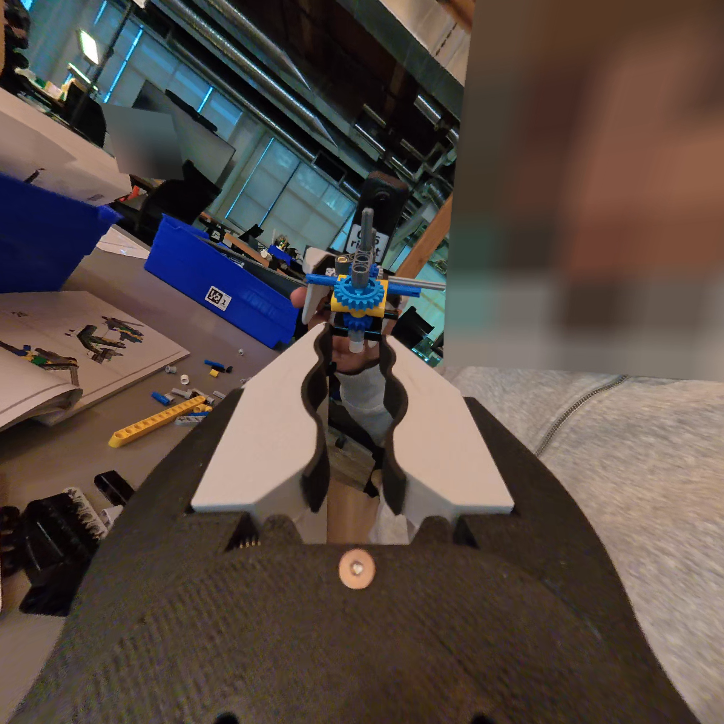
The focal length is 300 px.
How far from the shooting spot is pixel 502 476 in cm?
7.0

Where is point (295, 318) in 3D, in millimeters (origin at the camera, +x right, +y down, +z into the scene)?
(-127, -83, 584)

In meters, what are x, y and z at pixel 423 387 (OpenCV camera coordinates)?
(0.020, 0.008, 0.097)

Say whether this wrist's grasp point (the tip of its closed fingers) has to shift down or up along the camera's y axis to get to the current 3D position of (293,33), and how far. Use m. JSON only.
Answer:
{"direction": "up", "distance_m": 3.943}

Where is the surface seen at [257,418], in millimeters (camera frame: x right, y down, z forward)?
(-29, 16, 85)

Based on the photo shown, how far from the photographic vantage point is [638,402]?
0.737 ft

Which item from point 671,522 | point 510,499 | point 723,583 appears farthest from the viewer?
point 671,522

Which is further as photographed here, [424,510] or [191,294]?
[191,294]

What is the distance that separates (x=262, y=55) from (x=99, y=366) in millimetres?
5548

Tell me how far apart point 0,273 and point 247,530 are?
33.4 centimetres

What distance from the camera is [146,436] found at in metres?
0.22

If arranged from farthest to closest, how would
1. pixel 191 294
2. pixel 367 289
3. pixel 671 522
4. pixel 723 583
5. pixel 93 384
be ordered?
1. pixel 191 294
2. pixel 93 384
3. pixel 671 522
4. pixel 723 583
5. pixel 367 289

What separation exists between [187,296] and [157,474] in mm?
584

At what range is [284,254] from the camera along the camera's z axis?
95.80 inches

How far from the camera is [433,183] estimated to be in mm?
3751

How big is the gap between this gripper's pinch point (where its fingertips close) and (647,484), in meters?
0.21

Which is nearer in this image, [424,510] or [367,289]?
[424,510]

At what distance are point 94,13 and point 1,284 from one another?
7.98 metres

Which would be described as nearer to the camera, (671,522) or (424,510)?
(424,510)

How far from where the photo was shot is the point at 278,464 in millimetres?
72

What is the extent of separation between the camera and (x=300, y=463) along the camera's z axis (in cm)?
7.2

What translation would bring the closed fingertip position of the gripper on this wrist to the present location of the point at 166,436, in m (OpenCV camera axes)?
(-0.151, 0.072, 0.082)

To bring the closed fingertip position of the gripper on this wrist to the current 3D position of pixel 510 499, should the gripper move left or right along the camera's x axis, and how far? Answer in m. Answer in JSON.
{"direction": "right", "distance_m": 0.032}

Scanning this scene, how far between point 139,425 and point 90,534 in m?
0.09

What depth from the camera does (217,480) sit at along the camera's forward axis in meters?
0.07

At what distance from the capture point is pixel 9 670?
0.10 meters

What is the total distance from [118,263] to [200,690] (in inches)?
24.48
